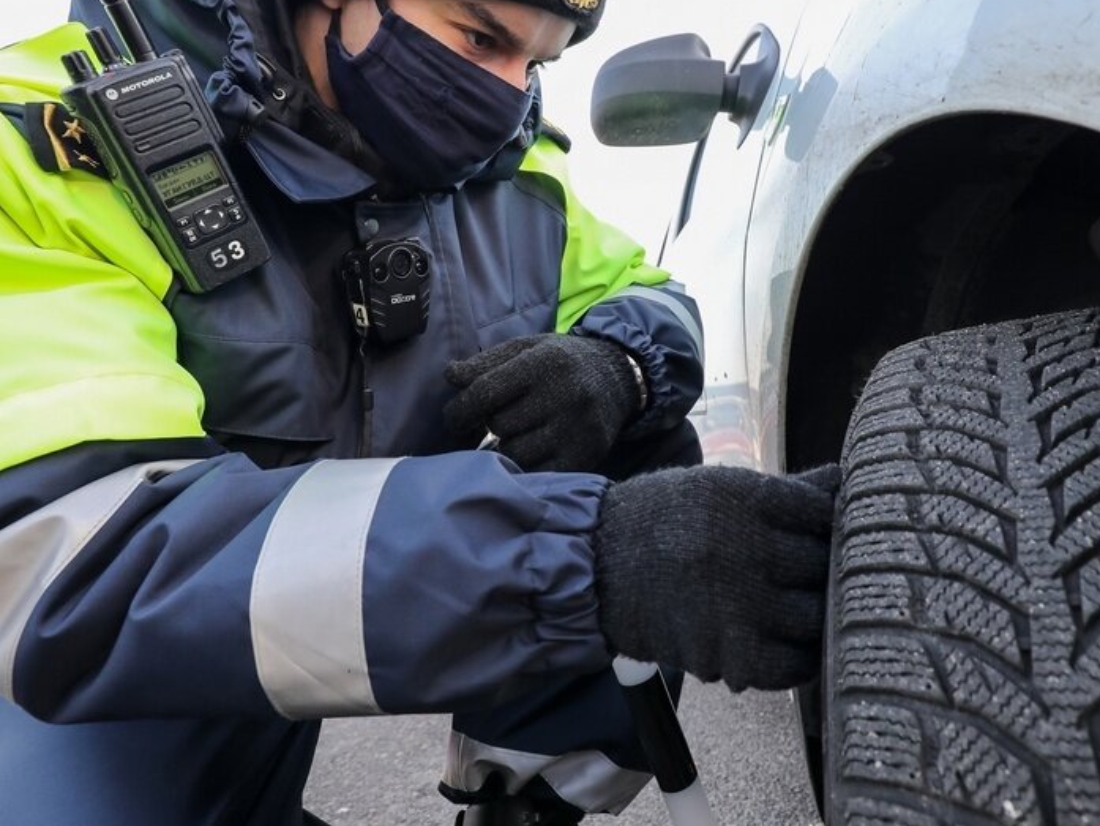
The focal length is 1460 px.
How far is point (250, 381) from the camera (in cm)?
88.0
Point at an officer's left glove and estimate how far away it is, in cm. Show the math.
Position in the image: (546, 400)
Edge pixels: (448, 401), (644, 398)
Size in the image = √((644 − 448)² + (401 − 398)²) = 196 px
True size ≈ 12.3 cm
Distance = focal length × true size ÷ size in the image = 1460 × 12.3 ÷ 196 = 91.6 cm
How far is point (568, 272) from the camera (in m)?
1.131
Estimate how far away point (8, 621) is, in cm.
67.5
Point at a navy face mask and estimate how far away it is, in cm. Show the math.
Position in the image: (423, 105)
Edge pixels: (325, 46), (499, 149)
Size in the image = √((499 − 325)² + (149 − 46)²) = 202 px
True size ≈ 13.7 cm
Distance = focal length × true size ÷ size in the image = 1460 × 13.7 ÷ 202 = 99.0 cm
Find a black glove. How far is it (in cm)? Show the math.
Position in the image: (717, 570)
Edge pixels: (592, 555), (827, 583)
Size in the image = √((827 − 592)² + (583 − 555)²) = 237 px
True size ≈ 10.5 cm
Distance = focal length × true size ÷ size in the image = 1460 × 10.5 ÷ 237 = 64.7 cm
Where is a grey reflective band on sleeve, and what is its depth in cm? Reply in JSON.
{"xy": [19, 577], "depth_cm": 67.0}
